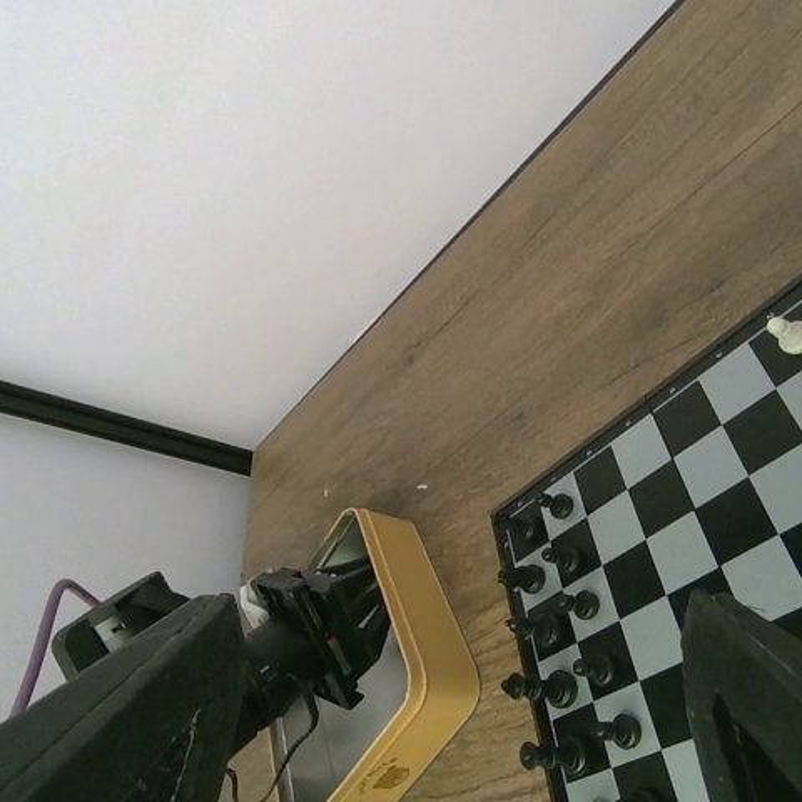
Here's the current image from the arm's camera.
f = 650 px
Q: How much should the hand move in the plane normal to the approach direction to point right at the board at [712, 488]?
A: right by 126 mm, down by 105 mm
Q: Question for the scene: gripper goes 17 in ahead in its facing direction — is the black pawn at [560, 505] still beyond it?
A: no
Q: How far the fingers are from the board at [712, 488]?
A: 261 mm
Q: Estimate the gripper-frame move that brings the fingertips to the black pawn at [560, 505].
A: right by 61 mm, down by 152 mm, forward by 258 mm
